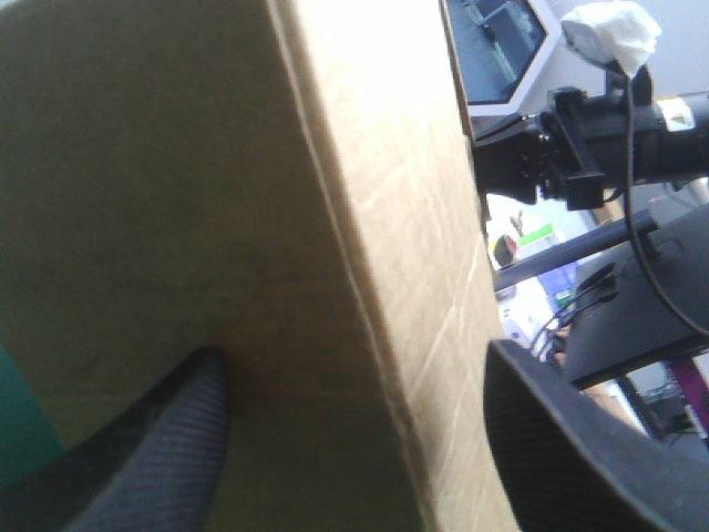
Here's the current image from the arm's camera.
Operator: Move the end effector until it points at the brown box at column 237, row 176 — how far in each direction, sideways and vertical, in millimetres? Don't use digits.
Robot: Left by twenty-two millimetres, up by forty-seven millimetres.
